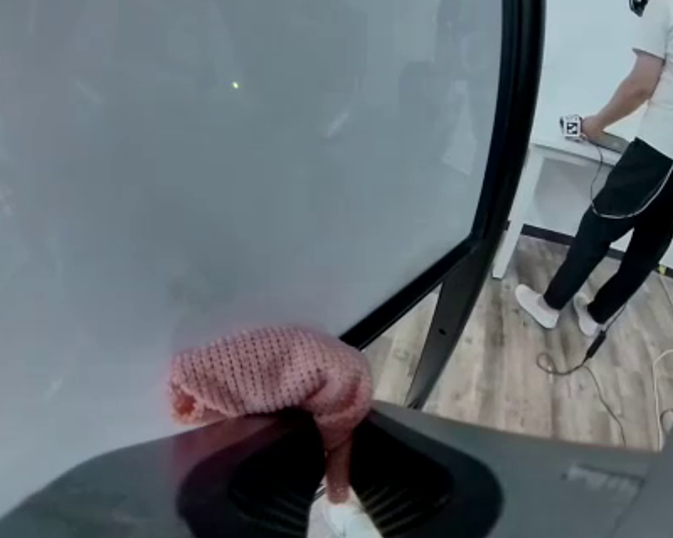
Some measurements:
range offset point [515, 271] behind point [476, 195]: 1090 mm
measured depth of point [307, 195]: 94 mm
camera range gap point [461, 123] over point [387, 63]: 37 mm
the cloth @ [270, 374] distance from viewpoint: 88 mm
point [455, 207]/point [172, 338] farther from lens: point [455, 207]
dist the cloth @ [270, 374] to point [476, 195]: 152 mm
direct distance point [172, 338]–point [387, 63]: 120 mm
